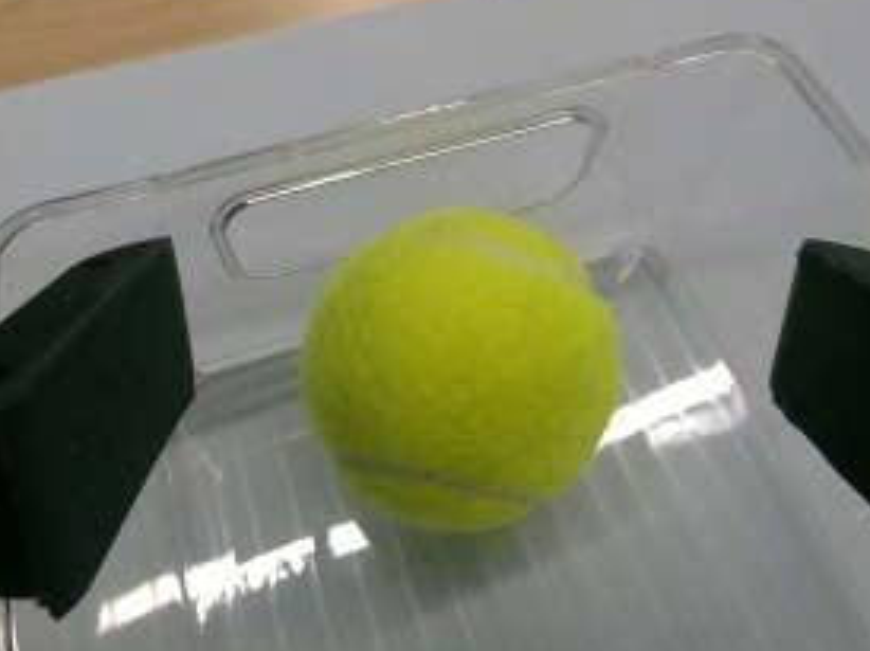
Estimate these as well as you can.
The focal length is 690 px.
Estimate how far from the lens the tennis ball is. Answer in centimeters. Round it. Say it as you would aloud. twelve centimetres
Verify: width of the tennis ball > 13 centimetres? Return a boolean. false
